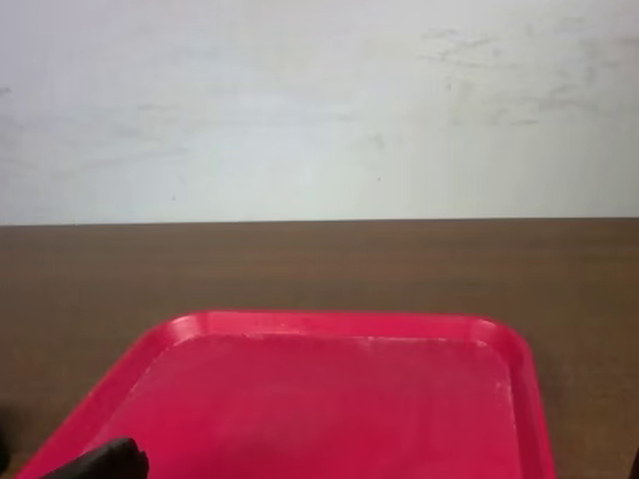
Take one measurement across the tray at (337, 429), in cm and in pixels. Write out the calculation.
Real size ≈ 30.2 cm
Edge pixels: (50, 437), (547, 437)
Apparent size = 547 - 50 = 497 px
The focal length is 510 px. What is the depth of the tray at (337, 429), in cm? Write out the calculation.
Distance = focal length · real size / apparent size = 510 · 30.2 / 497 = 31.0 cm
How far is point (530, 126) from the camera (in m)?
0.567
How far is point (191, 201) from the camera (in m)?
0.645
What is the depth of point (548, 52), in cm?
52.8
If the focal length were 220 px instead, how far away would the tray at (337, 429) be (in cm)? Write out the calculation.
Distance = focal length · real size / apparent size = 220 · 30.2 / 497 = 13.4 cm
